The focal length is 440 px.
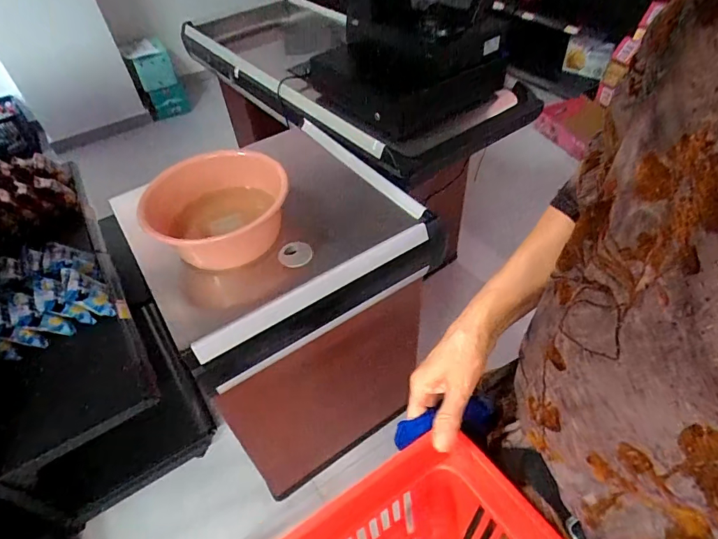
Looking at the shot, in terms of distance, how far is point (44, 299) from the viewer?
1098mm

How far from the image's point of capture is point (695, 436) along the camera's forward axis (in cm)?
23.6

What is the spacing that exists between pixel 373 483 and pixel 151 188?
2.386 feet

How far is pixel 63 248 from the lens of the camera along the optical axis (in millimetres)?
1217

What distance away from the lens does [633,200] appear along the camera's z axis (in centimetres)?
25.2

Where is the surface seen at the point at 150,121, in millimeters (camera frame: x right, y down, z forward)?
(-1004, -715, 2102)

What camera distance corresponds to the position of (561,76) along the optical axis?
2.087 meters

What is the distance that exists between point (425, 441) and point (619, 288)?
0.787 ft

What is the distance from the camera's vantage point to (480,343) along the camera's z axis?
42.2 cm

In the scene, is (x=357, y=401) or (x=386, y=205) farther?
(x=357, y=401)

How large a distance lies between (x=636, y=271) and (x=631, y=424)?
9.4 centimetres

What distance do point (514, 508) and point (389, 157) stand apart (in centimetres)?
78.0

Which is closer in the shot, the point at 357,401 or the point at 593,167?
the point at 593,167

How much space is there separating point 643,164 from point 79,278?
125.8cm

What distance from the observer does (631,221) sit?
0.842 feet

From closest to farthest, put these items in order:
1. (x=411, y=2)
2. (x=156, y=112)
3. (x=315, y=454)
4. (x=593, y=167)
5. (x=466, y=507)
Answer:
1. (x=593, y=167)
2. (x=466, y=507)
3. (x=411, y=2)
4. (x=315, y=454)
5. (x=156, y=112)

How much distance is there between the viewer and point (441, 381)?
43.3 cm

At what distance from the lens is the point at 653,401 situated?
256 mm

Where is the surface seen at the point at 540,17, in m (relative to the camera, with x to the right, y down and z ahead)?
(0.776, -1.074, 1.861)

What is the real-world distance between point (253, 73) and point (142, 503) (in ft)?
4.031

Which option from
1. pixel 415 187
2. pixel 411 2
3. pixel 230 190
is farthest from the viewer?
pixel 415 187

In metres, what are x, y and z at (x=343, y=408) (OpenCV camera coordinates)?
(-0.044, 0.402, 1.265)

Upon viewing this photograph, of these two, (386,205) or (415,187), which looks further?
(415,187)
